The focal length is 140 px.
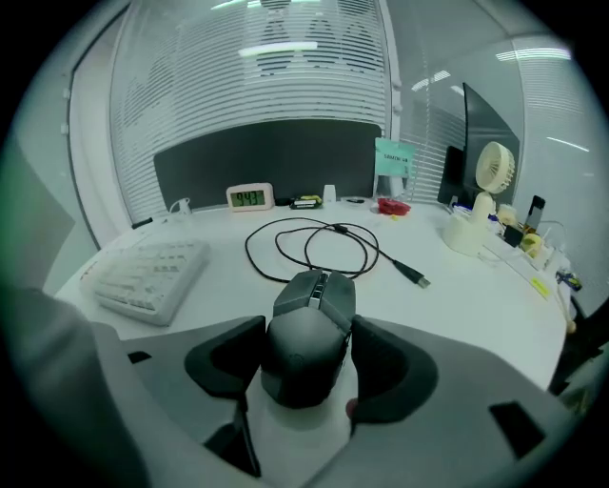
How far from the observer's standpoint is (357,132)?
0.360 m

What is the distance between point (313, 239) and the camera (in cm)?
27.0

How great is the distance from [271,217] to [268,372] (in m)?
0.338

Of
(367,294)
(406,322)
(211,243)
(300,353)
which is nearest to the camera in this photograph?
(300,353)

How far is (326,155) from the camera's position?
1.302 ft

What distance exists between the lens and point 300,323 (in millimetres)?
86

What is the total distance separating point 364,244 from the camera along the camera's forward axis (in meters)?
0.252

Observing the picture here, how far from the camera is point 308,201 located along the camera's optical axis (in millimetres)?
408

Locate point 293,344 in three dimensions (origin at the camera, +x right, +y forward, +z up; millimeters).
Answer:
(-9, 78, -60)

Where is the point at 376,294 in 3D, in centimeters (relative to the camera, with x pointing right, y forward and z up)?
(8.3, 16.2, -5.9)

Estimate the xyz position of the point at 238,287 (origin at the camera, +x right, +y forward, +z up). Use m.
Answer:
(-0.091, 0.175, -0.055)

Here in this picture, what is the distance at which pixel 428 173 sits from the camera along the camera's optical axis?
18.10 inches

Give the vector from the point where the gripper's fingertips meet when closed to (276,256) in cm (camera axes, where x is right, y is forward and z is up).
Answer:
(-4.4, 12.1, 3.5)

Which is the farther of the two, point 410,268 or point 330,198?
point 330,198

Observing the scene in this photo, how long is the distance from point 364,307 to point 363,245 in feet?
0.404

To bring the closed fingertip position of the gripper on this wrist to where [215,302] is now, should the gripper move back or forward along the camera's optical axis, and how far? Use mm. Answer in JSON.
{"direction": "forward", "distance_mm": 46}

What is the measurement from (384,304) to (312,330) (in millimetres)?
109

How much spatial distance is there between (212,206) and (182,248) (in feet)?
1.167

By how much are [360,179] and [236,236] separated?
1.337 feet

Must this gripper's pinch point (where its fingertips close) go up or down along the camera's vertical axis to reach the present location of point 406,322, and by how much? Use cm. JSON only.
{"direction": "down", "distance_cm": 3.0}

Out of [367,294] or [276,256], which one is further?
[276,256]

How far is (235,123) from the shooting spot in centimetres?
36.8

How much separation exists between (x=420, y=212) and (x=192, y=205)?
82.0 centimetres

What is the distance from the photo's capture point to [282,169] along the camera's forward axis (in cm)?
41.4

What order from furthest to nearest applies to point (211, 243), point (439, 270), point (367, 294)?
1. point (211, 243)
2. point (439, 270)
3. point (367, 294)

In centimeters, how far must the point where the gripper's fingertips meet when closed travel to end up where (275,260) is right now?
12.5

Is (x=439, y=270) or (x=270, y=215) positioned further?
(x=270, y=215)
